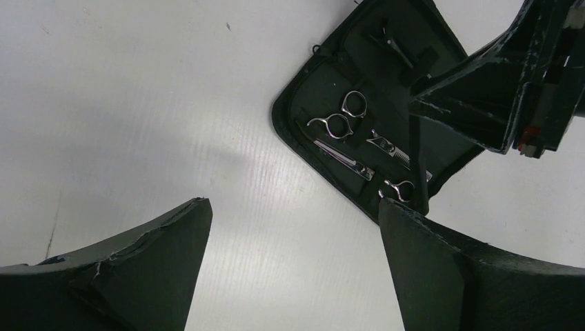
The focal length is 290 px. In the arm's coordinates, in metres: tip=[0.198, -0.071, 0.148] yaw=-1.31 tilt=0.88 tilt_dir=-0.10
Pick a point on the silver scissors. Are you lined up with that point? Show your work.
Silver scissors: at (346, 110)
Spot straight below the gripper: (235, 180)
Gap right in the picture: about 0.111 m
Gap up in the picture: about 0.070 m
Picture right, in the arm's axes = (cos(yaw), sin(yaw)) = (cos(-1.31), sin(-1.31)) = (0.258, -0.966)
Picture up, in the arm's axes = (-sin(yaw), cos(yaw)) = (0.966, 0.258)
Move = gap right * picture right + gap up * picture up = 0.111 * (0.258, -0.966) + 0.070 * (0.966, 0.258) = (0.096, -0.089) m
Goal = tip + move = (0.198, -0.071) + (0.096, -0.089) = (0.294, -0.160) m
Length of the move = sqrt(0.096^2 + (-0.089)^2) = 0.131 m
Lined up (within 0.02 m)? 0.131 >= 0.02, so no
